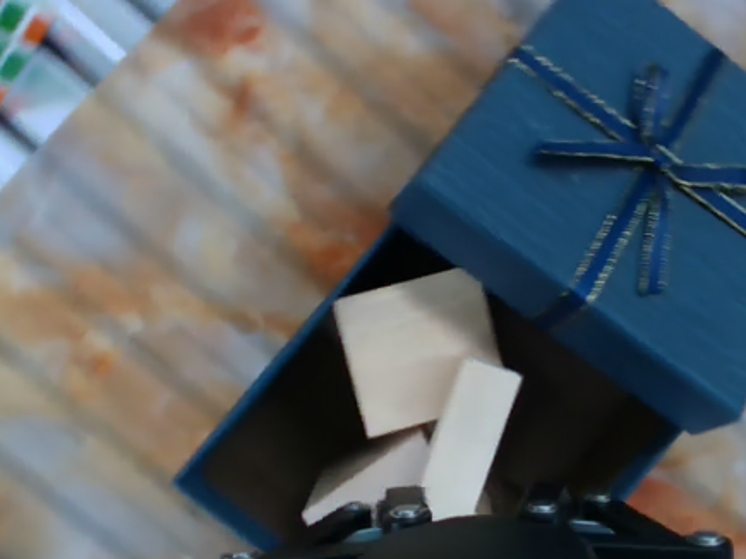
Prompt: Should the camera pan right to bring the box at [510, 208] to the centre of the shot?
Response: yes

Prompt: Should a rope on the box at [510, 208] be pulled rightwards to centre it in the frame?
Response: no

